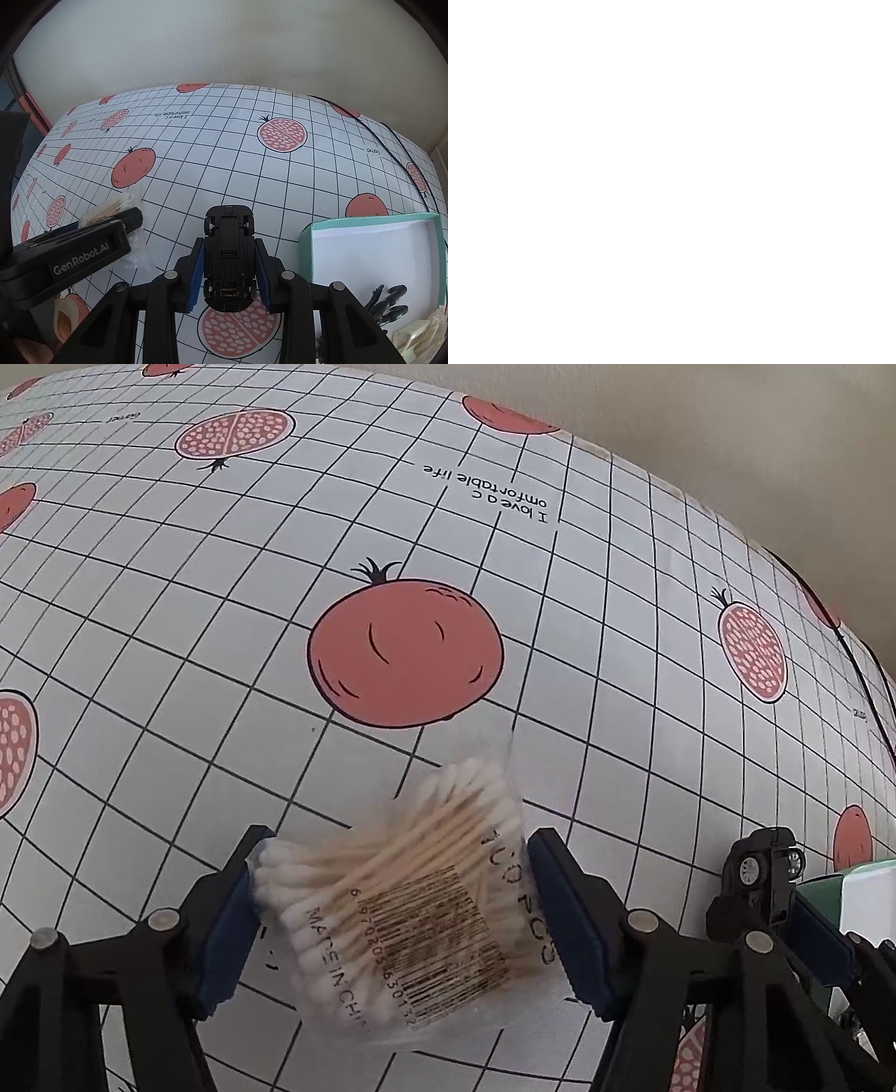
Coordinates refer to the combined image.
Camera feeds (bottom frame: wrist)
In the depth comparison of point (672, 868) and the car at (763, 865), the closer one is the car at (763, 865).
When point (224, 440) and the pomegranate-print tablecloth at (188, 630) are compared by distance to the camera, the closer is the pomegranate-print tablecloth at (188, 630).
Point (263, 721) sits 133 millimetres from the camera.
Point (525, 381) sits 272 millimetres from the camera.
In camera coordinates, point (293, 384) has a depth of 217 millimetres.
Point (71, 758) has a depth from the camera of 111 millimetres.
